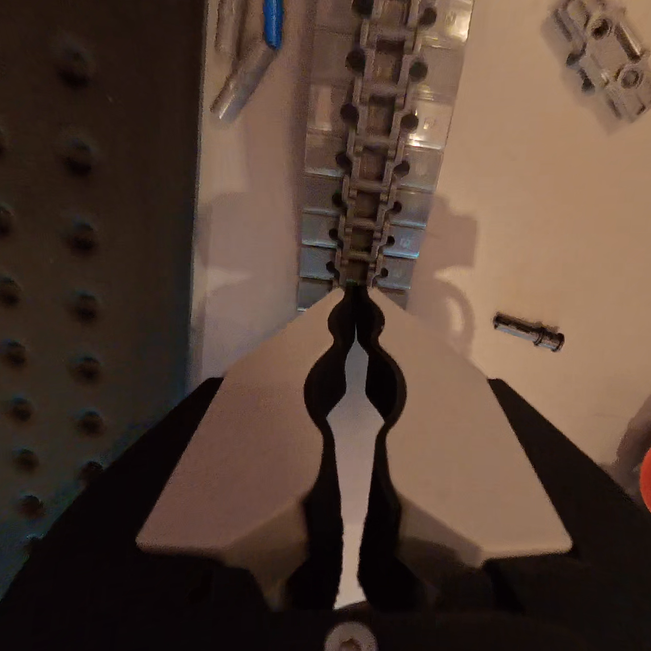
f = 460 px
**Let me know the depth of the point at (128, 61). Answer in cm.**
12.2 centimeters

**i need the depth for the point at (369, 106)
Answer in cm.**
12.7 centimeters

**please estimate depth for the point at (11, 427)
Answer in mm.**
168 millimeters

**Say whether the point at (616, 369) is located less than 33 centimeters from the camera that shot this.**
Yes

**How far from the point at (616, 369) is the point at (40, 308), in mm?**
199 millimeters

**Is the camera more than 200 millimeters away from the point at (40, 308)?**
No

